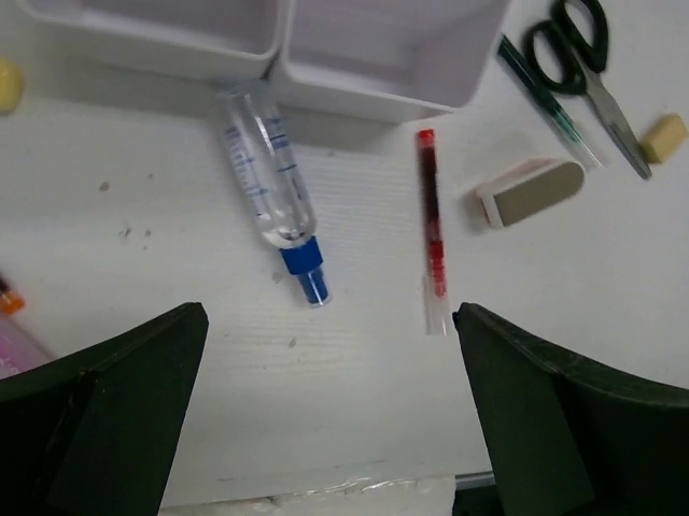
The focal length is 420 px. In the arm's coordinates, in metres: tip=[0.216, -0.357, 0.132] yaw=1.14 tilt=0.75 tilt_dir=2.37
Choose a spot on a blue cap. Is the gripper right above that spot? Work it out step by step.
Blue cap: at (303, 258)
Spot straight below the gripper: (286, 261)
Gap right in the picture: about 0.009 m
Gap up in the picture: about 0.002 m
Picture right, in the arm's axes = (cos(yaw), sin(yaw)) = (cos(1.14), sin(1.14)) = (0.418, 0.909)
Picture up, in the arm's axes = (-sin(yaw), cos(yaw)) = (-0.909, 0.418)
Move = gap right * picture right + gap up * picture up = 0.009 * (0.418, 0.909) + 0.002 * (-0.909, 0.418) = (0.002, 0.009) m
New position = tip + move = (0.216, -0.357) + (0.002, 0.009) = (0.218, -0.348) m
Distance to move = sqrt(0.002^2 + 0.009^2) = 0.009 m
Lined up (within 0.02 m)? 0.009 < 0.02, so yes
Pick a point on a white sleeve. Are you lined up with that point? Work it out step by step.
White sleeve: at (530, 192)
Spot straight below the gripper: (286, 261)
Gap right in the picture: about 0.153 m
Gap up in the picture: about 0.037 m
Picture right, in the arm's axes = (cos(yaw), sin(yaw)) = (cos(1.14), sin(1.14)) = (0.418, 0.909)
Picture up, in the arm's axes = (-sin(yaw), cos(yaw)) = (-0.909, 0.418)
Move = gap right * picture right + gap up * picture up = 0.153 * (0.418, 0.909) + 0.037 * (-0.909, 0.418) = (0.030, 0.155) m
New position = tip + move = (0.216, -0.357) + (0.030, 0.155) = (0.246, -0.202) m
Distance to move = sqrt(0.030^2 + 0.155^2) = 0.158 m
Lined up (within 0.02 m)? 0.158 >= 0.02, so no
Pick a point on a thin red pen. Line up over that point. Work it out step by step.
Thin red pen: at (431, 230)
Spot straight below the gripper: (286, 261)
Gap right in the picture: about 0.100 m
Gap up in the picture: about 0.013 m
Picture right, in the arm's axes = (cos(yaw), sin(yaw)) = (cos(1.14), sin(1.14)) = (0.418, 0.909)
Picture up, in the arm's axes = (-sin(yaw), cos(yaw)) = (-0.909, 0.418)
Move = gap right * picture right + gap up * picture up = 0.100 * (0.418, 0.909) + 0.013 * (-0.909, 0.418) = (0.030, 0.096) m
New position = tip + move = (0.216, -0.357) + (0.030, 0.096) = (0.246, -0.261) m
Distance to move = sqrt(0.030^2 + 0.096^2) = 0.101 m
Lined up to begin with (within 0.02 m)? 0.101 >= 0.02, so no
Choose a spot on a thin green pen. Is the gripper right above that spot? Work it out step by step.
Thin green pen: at (544, 90)
Spot straight below the gripper: (286, 261)
Gap right in the picture: about 0.182 m
Gap up in the picture: about 0.105 m
Picture right, in the arm's axes = (cos(yaw), sin(yaw)) = (cos(1.14), sin(1.14)) = (0.418, 0.909)
Picture up, in the arm's axes = (-sin(yaw), cos(yaw)) = (-0.909, 0.418)
Move = gap right * picture right + gap up * picture up = 0.182 * (0.418, 0.909) + 0.105 * (-0.909, 0.418) = (-0.019, 0.209) m
New position = tip + move = (0.216, -0.357) + (-0.019, 0.209) = (0.197, -0.148) m
Distance to move = sqrt((-0.019)^2 + 0.209^2) = 0.210 m
Lined up (within 0.02 m)? 0.210 >= 0.02, so no
